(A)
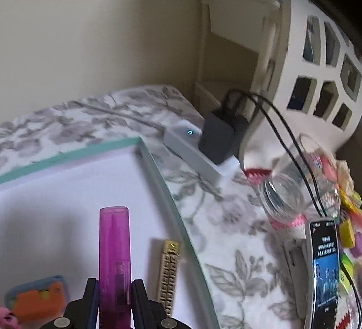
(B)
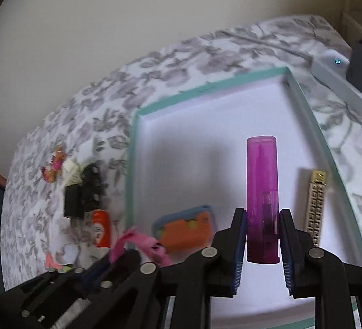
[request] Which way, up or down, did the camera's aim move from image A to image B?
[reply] Down
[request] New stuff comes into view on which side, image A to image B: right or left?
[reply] Left
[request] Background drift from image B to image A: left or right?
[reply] Left
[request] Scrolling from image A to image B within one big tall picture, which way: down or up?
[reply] Down
